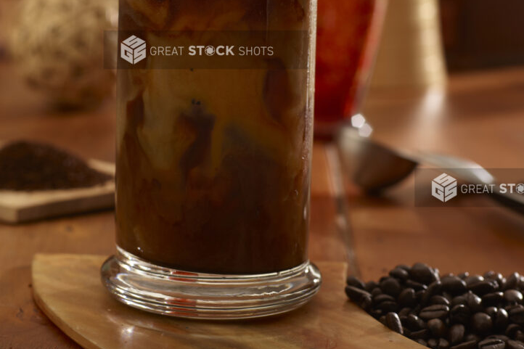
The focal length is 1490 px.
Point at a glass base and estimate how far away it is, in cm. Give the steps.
Position in the image: (207, 289)
Endpoints: (101, 281), (314, 294)
Apparent size = sqrt((314 - 101)**2 + (294 - 281)**2) = 213 px
Physical size ~ 7.7 cm
Depth = focal length * physical size / apparent size = 1490 * 7.7 / 213 = 53.9 cm
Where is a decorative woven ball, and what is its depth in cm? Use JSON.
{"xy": [68, 38], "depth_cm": 84.5}
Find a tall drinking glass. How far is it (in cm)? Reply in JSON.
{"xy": [215, 103], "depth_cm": 53.6}
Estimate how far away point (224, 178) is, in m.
0.539
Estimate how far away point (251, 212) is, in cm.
54.2
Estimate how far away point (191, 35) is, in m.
0.533
